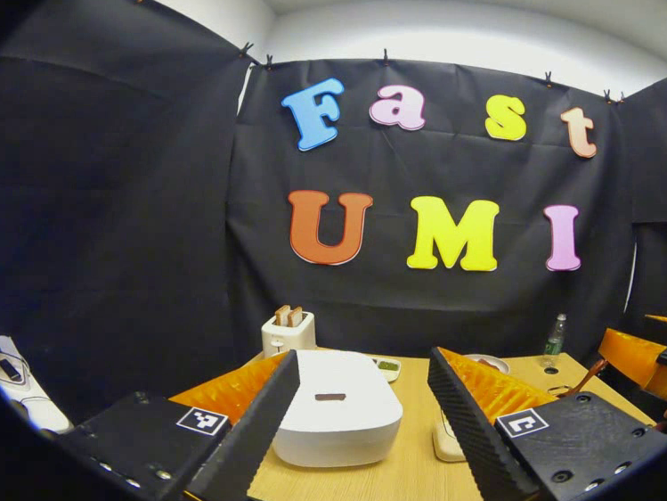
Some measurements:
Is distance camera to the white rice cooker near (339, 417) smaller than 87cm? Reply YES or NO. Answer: YES.
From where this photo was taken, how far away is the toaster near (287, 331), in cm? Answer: 73.5cm.
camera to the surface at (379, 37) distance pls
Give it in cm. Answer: 109.3cm.
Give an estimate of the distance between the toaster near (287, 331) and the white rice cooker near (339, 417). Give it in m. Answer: 0.391m.
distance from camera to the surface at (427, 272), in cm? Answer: 95.1cm.
